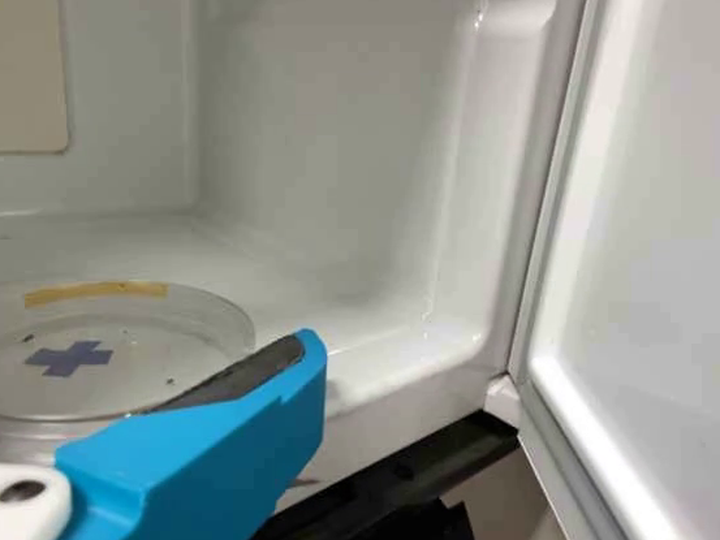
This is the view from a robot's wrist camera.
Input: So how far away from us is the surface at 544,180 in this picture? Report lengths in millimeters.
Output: Approximately 238 mm.
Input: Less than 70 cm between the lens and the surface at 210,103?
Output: yep
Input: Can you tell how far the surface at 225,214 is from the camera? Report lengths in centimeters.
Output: Maybe 37.3 cm.
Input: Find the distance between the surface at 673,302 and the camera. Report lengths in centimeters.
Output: 17.0 cm from the camera.
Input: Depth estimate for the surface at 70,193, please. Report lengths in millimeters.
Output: Roughly 360 mm.
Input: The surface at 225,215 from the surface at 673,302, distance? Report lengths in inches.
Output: My estimate is 10.7 in.
